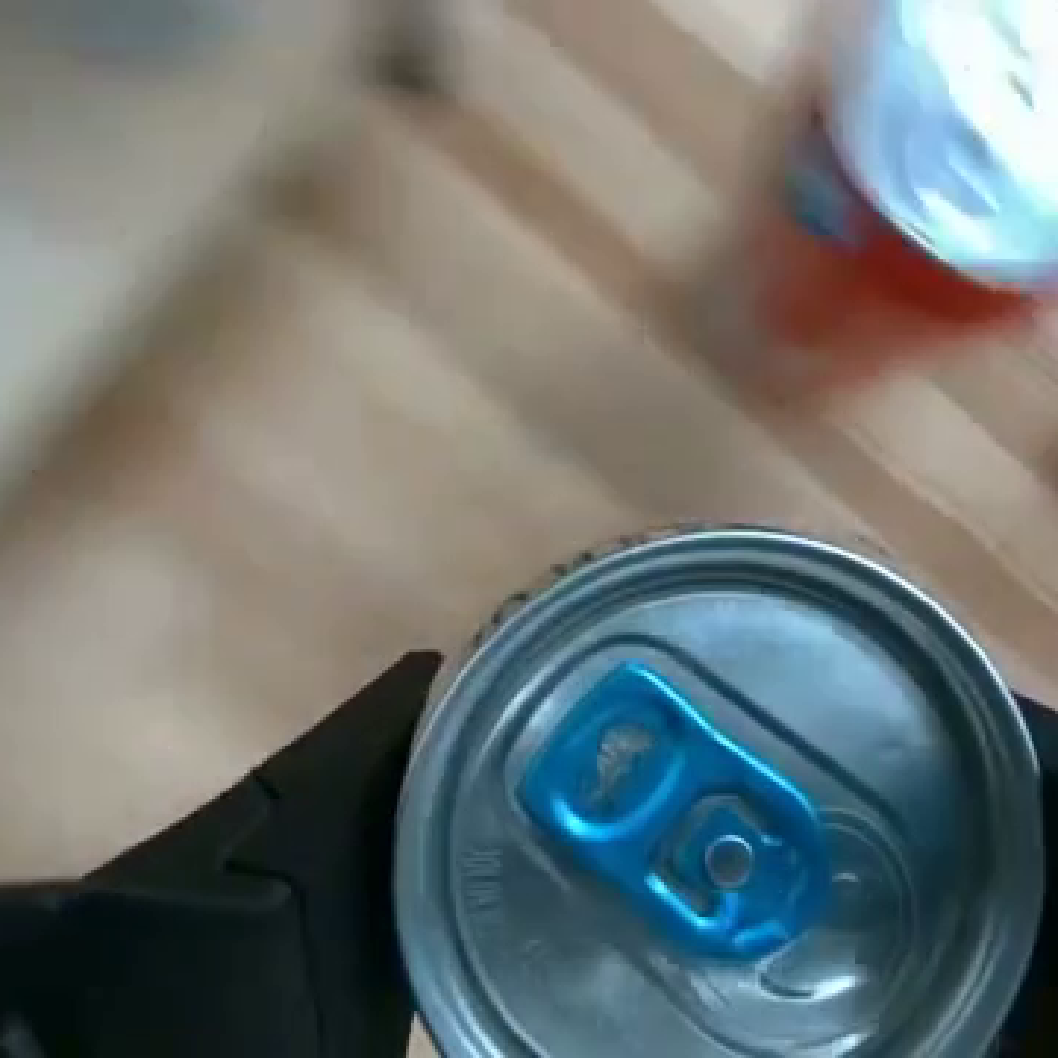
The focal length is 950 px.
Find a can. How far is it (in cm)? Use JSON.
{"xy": [718, 827], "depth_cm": 7.6}
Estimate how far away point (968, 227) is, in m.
0.146
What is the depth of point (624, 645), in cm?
7.8
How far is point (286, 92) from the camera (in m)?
0.221
